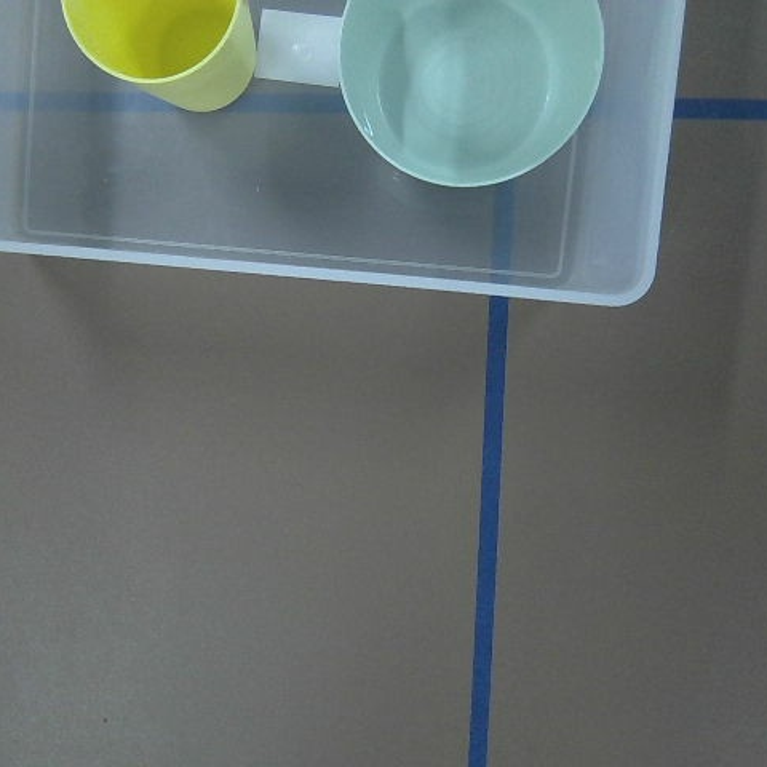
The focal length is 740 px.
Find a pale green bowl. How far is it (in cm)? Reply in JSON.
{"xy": [467, 91], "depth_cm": 37.9}
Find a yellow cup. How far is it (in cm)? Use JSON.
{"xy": [186, 51], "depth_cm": 38.9}
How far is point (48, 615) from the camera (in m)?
0.422
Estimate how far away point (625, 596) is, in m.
0.399
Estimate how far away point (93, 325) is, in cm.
40.5
